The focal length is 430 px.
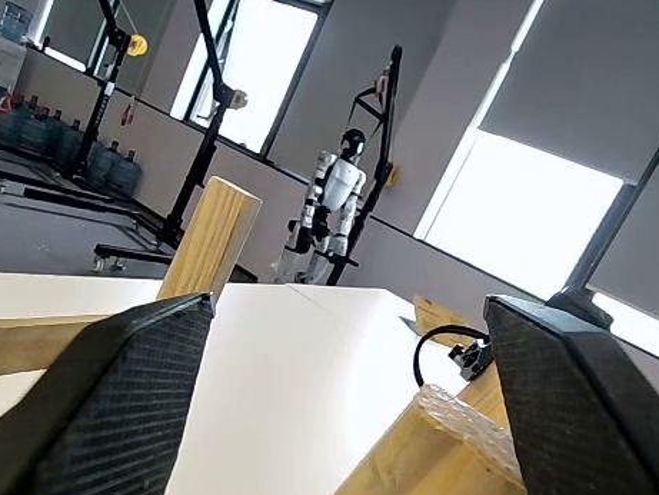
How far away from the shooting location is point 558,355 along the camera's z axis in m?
0.065

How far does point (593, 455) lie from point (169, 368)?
0.229ft

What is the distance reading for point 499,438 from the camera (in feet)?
0.300

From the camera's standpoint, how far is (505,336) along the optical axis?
8.5 cm

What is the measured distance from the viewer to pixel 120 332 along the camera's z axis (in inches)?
2.73

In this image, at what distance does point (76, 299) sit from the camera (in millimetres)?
556

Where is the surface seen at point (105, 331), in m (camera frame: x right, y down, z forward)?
(-0.035, 0.013, 0.071)

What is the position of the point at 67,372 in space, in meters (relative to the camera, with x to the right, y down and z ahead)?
(-0.036, 0.018, 0.062)

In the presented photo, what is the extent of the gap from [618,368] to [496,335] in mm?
28

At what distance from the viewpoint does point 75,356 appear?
66mm

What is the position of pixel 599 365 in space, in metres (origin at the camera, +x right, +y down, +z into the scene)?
(0.039, 0.017, 0.060)

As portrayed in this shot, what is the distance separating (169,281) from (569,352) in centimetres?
19.2

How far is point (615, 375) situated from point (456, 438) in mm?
42

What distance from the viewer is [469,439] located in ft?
0.293

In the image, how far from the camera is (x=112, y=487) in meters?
0.063

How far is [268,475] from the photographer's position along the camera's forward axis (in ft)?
1.300
